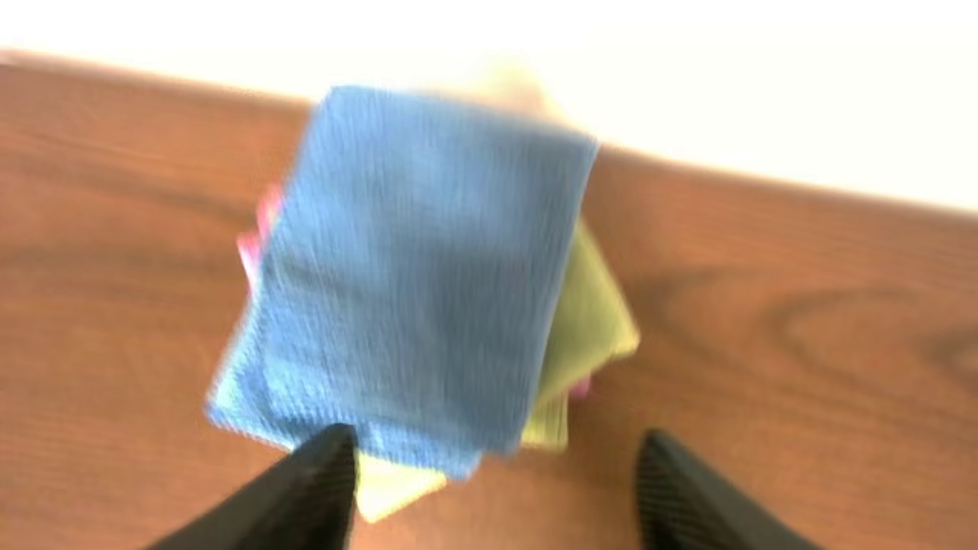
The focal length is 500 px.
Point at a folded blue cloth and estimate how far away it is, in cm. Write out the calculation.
Pixel: (420, 275)
Opposite edges: (360, 445), (447, 101)
Size in the image = sqrt((447 - 360)^2 + (445 - 101)^2) = 355 px
Real size ≈ 14.7 cm
Depth = focal length * real size / size in the image = 500 * 14.7 / 355 = 20.7 cm
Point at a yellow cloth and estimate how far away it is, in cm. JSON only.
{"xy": [589, 329], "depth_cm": 22.2}
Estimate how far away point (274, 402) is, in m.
0.18
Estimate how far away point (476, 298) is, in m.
0.20
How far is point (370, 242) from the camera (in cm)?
19.7
